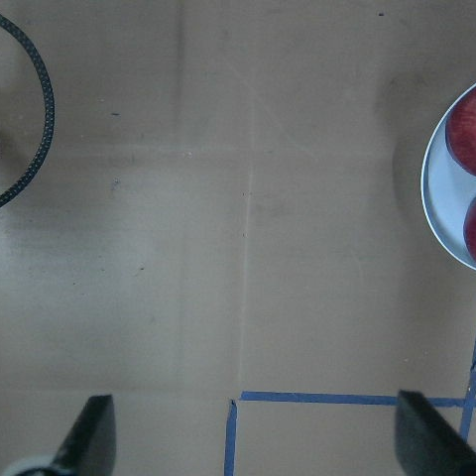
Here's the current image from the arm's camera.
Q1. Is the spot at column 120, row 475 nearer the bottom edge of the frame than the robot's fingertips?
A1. yes

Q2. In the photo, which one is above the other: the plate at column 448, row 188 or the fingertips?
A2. the plate at column 448, row 188

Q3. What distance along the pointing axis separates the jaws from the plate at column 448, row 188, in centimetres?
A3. 25.8 centimetres

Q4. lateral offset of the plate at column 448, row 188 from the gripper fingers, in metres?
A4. right 0.191 metres

